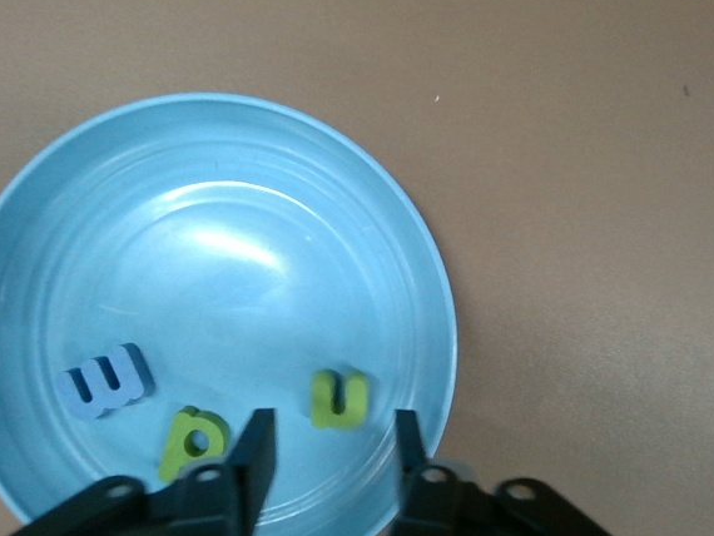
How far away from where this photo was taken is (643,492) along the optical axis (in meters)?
0.210

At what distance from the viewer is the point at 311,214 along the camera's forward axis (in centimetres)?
20.6

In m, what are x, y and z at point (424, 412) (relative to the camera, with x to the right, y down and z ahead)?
(0.027, 0.057, 0.192)

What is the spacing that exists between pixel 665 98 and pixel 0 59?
0.296 m

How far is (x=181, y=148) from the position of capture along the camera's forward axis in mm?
202

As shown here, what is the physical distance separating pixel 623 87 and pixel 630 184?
43mm

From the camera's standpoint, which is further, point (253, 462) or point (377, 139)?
point (377, 139)

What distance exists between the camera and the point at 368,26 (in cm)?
21.4

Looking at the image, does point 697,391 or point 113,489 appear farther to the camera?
point 697,391

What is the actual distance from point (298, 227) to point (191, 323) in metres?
0.063

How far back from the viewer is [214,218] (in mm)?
210

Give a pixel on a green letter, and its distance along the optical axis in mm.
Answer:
[340, 417], 200 mm

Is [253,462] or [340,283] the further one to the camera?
[340,283]

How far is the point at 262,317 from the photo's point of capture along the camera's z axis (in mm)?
209

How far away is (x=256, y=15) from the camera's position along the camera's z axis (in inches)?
8.48

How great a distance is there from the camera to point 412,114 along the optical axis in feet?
0.701

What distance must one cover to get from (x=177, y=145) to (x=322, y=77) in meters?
0.069

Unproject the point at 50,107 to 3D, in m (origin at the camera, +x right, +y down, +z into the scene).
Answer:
(-0.137, -0.072, 0.217)
